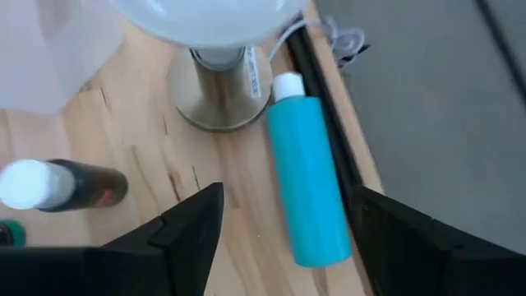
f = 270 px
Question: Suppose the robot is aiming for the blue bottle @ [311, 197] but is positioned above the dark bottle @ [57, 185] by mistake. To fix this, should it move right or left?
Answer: right

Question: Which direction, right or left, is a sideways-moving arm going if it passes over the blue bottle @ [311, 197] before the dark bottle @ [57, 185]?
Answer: left

